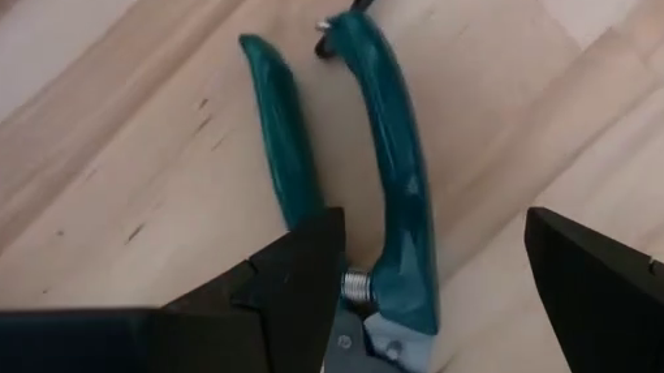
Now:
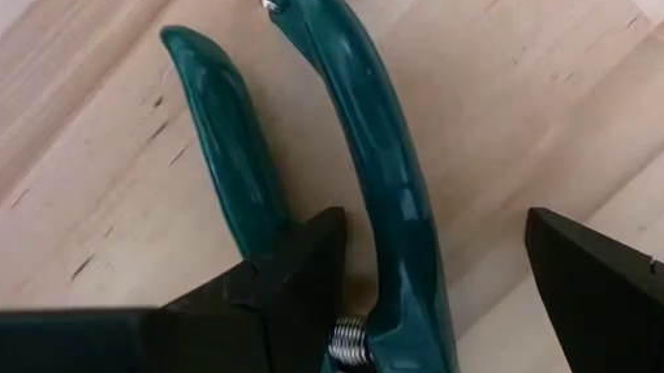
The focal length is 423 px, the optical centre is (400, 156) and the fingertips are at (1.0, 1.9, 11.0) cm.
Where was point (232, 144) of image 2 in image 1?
[283, 125]
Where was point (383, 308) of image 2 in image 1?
[386, 262]
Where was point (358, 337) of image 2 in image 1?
[365, 282]
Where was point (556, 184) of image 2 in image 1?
[514, 167]
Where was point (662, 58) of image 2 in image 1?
[588, 74]
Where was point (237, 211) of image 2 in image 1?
[282, 177]
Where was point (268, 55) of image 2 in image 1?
[301, 64]
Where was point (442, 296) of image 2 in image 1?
[431, 257]
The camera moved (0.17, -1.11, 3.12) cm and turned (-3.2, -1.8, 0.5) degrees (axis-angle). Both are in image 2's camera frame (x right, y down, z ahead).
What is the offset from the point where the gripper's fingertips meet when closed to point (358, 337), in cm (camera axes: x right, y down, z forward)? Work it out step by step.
Same point in image 1: (365, 282)
Lens distortion: small
With the camera's turn undone = (365, 282) rotated by (3.2, 1.8, -0.5) degrees = (380, 257)
Parallax in y = 257 - 337 = -80 px
Pixels from centre = 257 - 156 = 101 px
Depth = (focal length × move down - pixels from centre × move ahead) / parallax = (423 × (-1.11) - 101 × 3.12) / (-80) = (-469.53 - 315.12) / (-80) = -784.65 / (-80) = 9.8 cm
Right of the camera = (x - centre x) × depth / focal length = (358 - 400) × 9.8 / 423 = -1.0 cm
Down from the camera = (y - centre y) × depth / focal length = (337 - 156) × 9.8 / 423 = 4.2 cm
From the fingertips = (right, down, depth) - fingertips = (-1.0, 4.2, 9.8) - (1.0, 1.9, 11.0) = (-2.0, 2.3, -1.2) cm
Is that point where the fingertips would close? maybe
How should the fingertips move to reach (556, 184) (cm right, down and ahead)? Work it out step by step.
Same point in image 1: (514, 167)
Lens distortion: small
With the camera's turn undone = (514, 167) rotated by (3.2, 1.8, -0.5) degrees = (528, 142)
Parallax in y = 142 - 184 = -42 px
Pixels from centre = 142 - 156 = -14 px
Depth = (focal length × move down - pixels from centre × move ahead) / parallax = (423 × (-1.11) - (-14) × 3.12) / (-42) = (-469.53 - (-43.68)) / (-42) = -425.85 / (-42) = 10.1 cm
Right of the camera = (x - centre x) × depth / focal length = (556 - 400) × 10.1 / 423 = 3.7 cm
Down from the camera = (y - centre y) × depth / focal length = (184 - 156) × 10.1 / 423 = 0.7 cm
From the fingertips = (right, down, depth) - fingertips = (3.7, 0.7, 10.1) - (1.0, 1.9, 11.0) = (2.7, -1.2, -0.9) cm
Is that point where the fingertips would close? maybe
